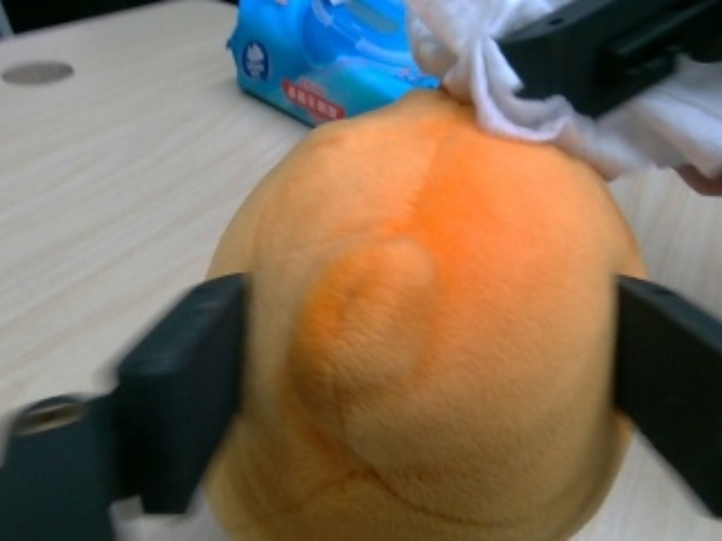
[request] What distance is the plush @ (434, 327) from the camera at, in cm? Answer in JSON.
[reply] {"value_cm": 7.8}
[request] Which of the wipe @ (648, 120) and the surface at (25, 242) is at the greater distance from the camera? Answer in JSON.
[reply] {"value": "surface at (25, 242)"}
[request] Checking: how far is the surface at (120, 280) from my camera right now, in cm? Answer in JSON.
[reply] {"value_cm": 22.7}
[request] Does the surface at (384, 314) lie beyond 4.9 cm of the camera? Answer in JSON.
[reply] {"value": true}
